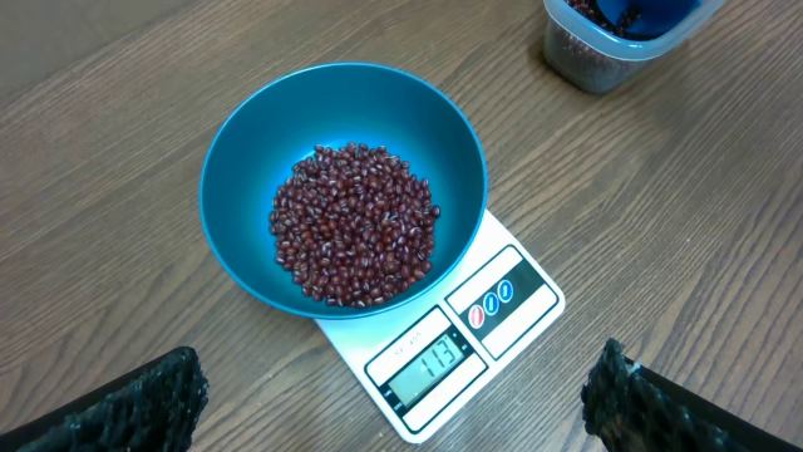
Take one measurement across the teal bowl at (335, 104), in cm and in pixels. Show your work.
True span: about 16.6 cm
Edges: (200, 190), (487, 190)
Apparent span = 487 - 200 = 287 px
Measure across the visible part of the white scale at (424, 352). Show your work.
True span: about 15.2 cm
Edges: (364, 385), (534, 259)
Apparent span = sqrt((534 - 364)^2 + (385 - 259)^2) = 212 px
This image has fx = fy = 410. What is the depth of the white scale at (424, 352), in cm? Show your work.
Distance = focal length * true span / apparent span = 410 * 15.2 / 212 = 29.4 cm
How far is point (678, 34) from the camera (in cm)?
32.2
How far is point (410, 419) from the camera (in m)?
0.265
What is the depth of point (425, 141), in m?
0.291
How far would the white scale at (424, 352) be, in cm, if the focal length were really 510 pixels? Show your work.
Distance = focal length * true span / apparent span = 510 * 15.2 / 212 = 36.6 cm
